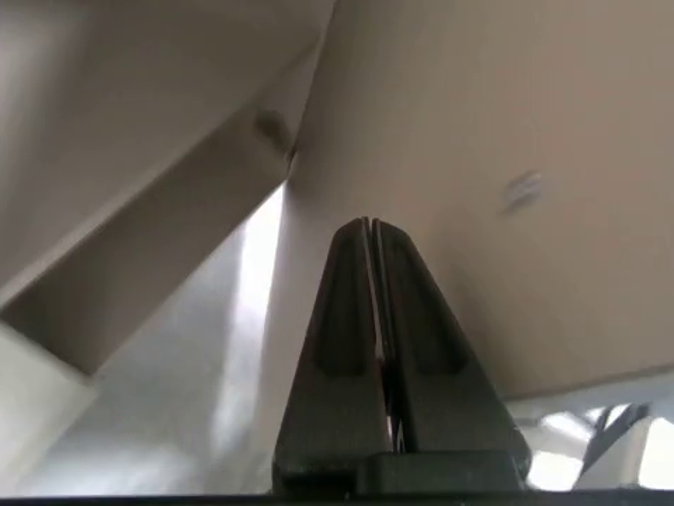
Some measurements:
Which is nearer in depth, the surface at x=173, y=328 or the surface at x=101, y=456? Answer in a sentence.

The surface at x=101, y=456 is nearer.

How much distance separates the camera from the surface at x=143, y=440 (inches)? Tell me briefly.

24.3 inches or so.

Give me the depth of the surface at x=153, y=478. I need it in inches. Answer in a sentence.

It's 23.9 inches away.

Which one is deeper in the image, the surface at x=122, y=472 or the surface at x=205, y=294? Answer in a sentence.

It would be the surface at x=205, y=294.

Estimate the distance that separates the surface at x=143, y=397 and the surface at x=173, y=328. I need it in inches. Answer in a sentence.

My estimate is 4.1 inches.

Kindly provide the distance between the surface at x=153, y=478 and the surface at x=122, y=472. I need it in inches. Tell me briefly.

Around 1.6 inches, point to point.

Now find how far the surface at x=101, y=456 is from the surface at x=205, y=294. I need it in inches. Answer in a sentence.

They're about 10.3 inches apart.

